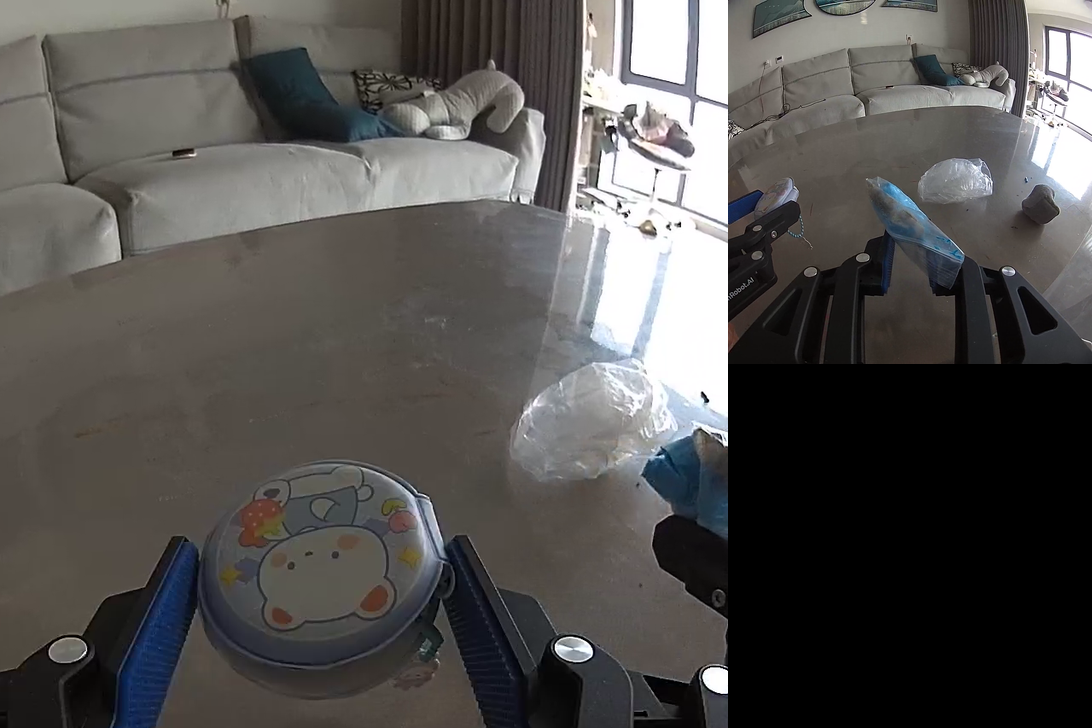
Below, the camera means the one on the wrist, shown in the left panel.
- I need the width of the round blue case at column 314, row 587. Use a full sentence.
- The round blue case at column 314, row 587 has a width of 0.053 meters.
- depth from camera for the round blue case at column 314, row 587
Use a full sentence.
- In this image, the depth of the round blue case at column 314, row 587 is roughly 0.103 meters.
